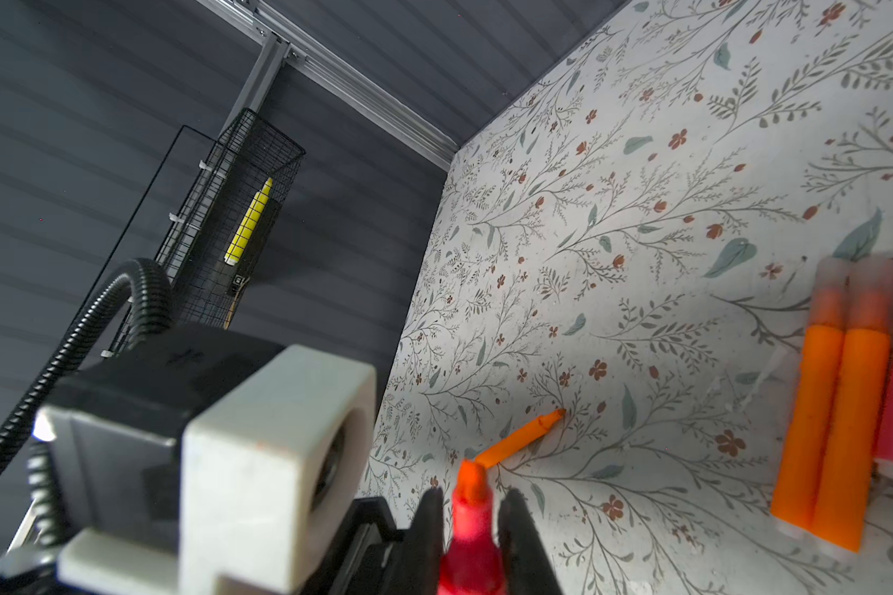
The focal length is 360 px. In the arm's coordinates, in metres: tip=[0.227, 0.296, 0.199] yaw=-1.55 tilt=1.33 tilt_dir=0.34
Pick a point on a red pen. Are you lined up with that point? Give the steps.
Red pen: pixel (473, 588)
Where the gripper would land, going straight down: (470, 511)
Error right in the picture ~ 0.023 m
Error up in the picture ~ -0.017 m
Picture right, in the arm's axes = (cos(yaw), sin(yaw)) = (cos(-1.55), sin(-1.55)) = (0.021, -1.000)
Picture up, in the arm's axes = (-sin(yaw), cos(yaw)) = (1.000, 0.021)
Move = error right * picture right + error up * picture up = 0.023 * (0.021, -1.000) + (-0.017) * (1.000, 0.021) = (-0.017, -0.023) m
Goal = tip + move = (0.227, 0.296) + (-0.017, -0.023) = (0.210, 0.273) m
Distance to move = sqrt((-0.017)**2 + (-0.023)**2) = 0.029 m
Lined up (within 0.02 m)? 0.029 >= 0.02, so no
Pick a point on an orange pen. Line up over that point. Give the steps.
Orange pen: pixel (794, 494)
Where the gripper would land, going straight down: (470, 511)
Error right in the picture ~ 0.029 m
Error up in the picture ~ 0.022 m
Picture right, in the arm's axes = (cos(yaw), sin(yaw)) = (cos(-1.55), sin(-1.55)) = (0.021, -1.000)
Picture up, in the arm's axes = (-sin(yaw), cos(yaw)) = (1.000, 0.021)
Move = error right * picture right + error up * picture up = 0.029 * (0.021, -1.000) + 0.022 * (1.000, 0.021) = (0.023, -0.029) m
Goal = tip + move = (0.227, 0.296) + (0.023, -0.029) = (0.250, 0.267) m
Distance to move = sqrt(0.023**2 + (-0.029)**2) = 0.037 m
Lined up already (within 0.02 m)? 0.037 >= 0.02, so no
